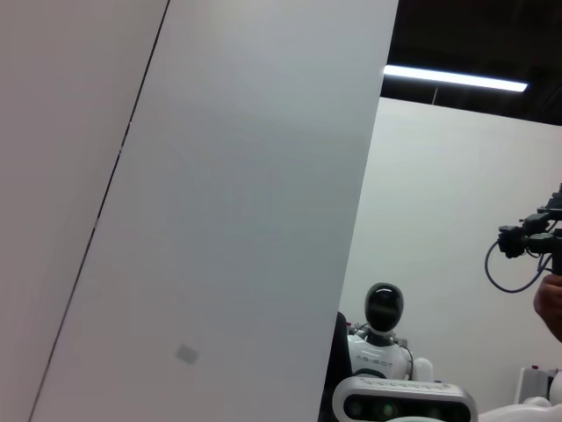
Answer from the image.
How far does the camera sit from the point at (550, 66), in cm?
Around 366.5cm.
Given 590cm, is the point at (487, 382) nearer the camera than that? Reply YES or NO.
YES
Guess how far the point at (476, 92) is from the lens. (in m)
Depth: 4.129m.
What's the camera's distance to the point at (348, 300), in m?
Roughly 2.851m from the viewpoint.
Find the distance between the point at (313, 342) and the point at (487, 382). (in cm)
227.2cm or so.
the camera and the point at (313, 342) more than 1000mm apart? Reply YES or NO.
NO
